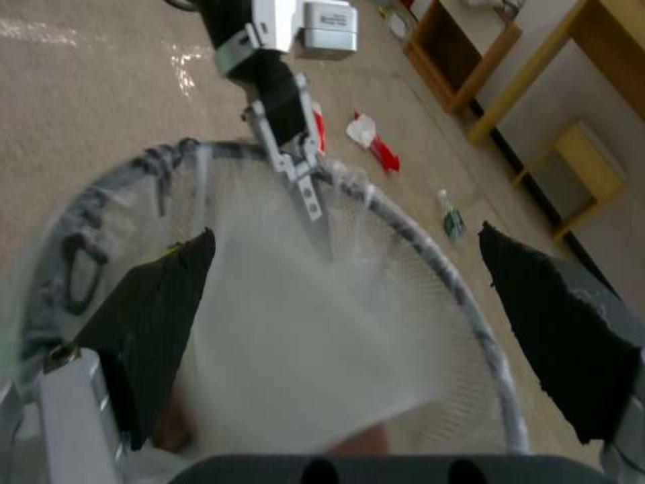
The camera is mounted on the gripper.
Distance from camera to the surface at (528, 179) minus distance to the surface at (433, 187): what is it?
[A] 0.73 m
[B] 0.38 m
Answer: A
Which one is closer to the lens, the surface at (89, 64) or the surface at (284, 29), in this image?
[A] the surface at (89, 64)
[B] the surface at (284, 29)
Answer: B
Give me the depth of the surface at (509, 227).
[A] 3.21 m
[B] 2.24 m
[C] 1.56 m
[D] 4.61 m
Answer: C
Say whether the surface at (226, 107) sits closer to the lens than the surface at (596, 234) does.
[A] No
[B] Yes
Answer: B
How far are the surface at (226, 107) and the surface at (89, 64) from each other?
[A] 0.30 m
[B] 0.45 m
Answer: A
